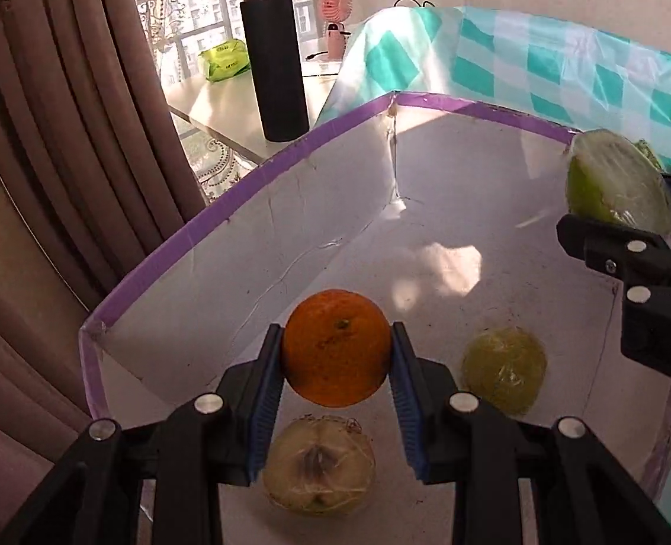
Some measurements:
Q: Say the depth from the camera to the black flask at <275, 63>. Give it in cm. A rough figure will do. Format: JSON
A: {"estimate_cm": 39}
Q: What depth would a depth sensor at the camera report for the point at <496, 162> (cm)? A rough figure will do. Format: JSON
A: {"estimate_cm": 28}
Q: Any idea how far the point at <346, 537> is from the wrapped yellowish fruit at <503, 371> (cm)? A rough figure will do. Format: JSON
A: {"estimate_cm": 14}
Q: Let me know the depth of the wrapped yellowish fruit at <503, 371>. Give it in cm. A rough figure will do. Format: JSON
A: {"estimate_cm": 21}
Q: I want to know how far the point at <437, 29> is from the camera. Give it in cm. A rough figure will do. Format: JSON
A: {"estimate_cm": 34}
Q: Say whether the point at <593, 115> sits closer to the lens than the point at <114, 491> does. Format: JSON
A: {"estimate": false}
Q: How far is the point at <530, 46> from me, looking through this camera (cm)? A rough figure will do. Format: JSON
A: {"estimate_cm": 42}
